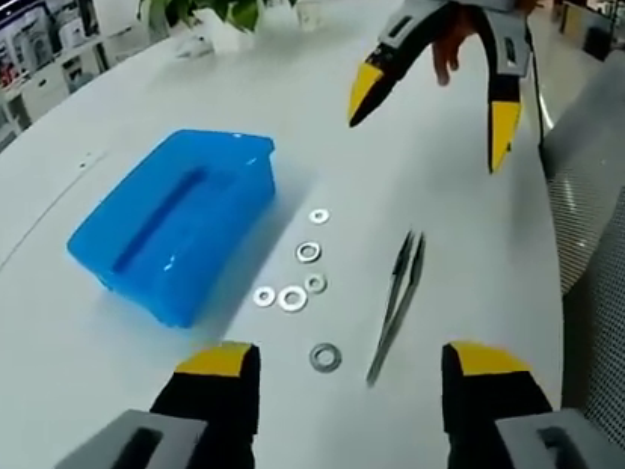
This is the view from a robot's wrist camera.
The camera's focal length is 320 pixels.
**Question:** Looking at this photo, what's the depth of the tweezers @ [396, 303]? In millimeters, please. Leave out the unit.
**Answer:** 203

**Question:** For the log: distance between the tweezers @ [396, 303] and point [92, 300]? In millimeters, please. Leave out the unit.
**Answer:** 251

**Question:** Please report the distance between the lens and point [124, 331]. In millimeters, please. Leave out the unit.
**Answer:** 207

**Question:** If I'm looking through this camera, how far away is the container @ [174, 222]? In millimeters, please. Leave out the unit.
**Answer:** 276

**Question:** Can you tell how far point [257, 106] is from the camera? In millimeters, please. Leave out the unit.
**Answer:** 420

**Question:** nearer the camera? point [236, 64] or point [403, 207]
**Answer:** point [403, 207]

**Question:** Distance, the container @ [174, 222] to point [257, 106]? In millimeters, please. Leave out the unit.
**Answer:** 228

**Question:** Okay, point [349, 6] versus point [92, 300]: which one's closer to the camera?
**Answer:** point [92, 300]

